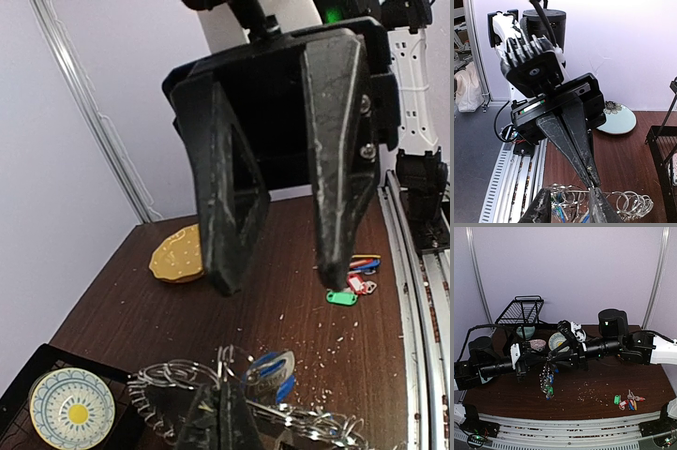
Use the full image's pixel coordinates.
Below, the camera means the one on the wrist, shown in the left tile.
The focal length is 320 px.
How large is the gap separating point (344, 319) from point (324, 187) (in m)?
0.401

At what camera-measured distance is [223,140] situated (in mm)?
102

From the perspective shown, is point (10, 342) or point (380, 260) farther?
point (10, 342)

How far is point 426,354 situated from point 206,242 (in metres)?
0.385

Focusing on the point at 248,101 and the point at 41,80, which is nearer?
the point at 248,101

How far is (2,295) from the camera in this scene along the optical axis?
21.19 inches

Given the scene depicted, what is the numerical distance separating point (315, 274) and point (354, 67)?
468 mm

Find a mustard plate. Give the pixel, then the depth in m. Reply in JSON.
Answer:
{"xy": [178, 255], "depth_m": 0.710}

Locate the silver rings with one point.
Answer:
(175, 384)

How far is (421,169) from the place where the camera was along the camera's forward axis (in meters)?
0.429

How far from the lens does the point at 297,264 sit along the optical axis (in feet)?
1.815

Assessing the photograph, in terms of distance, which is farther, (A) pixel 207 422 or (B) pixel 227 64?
(B) pixel 227 64

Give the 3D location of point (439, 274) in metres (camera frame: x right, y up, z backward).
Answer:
(0.331, -0.074, -0.406)

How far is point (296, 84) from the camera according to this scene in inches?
4.29

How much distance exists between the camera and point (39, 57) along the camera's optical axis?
26.73 inches

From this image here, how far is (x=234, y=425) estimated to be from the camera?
66 millimetres

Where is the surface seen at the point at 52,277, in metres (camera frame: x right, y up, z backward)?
(-0.410, -0.122, -0.669)

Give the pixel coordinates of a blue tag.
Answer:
(269,370)

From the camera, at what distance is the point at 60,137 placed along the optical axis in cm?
73.9

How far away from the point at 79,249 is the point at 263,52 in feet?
2.522
